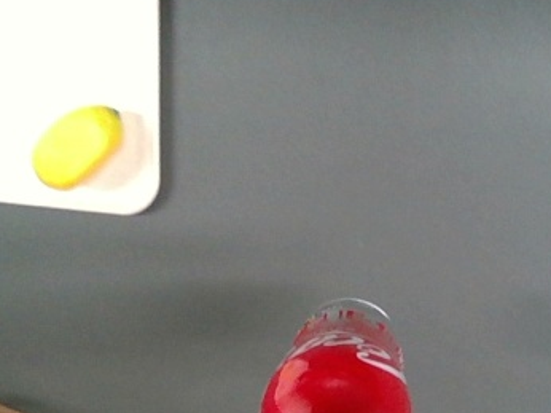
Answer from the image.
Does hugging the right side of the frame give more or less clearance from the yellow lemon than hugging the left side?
more
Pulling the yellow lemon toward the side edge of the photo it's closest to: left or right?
left
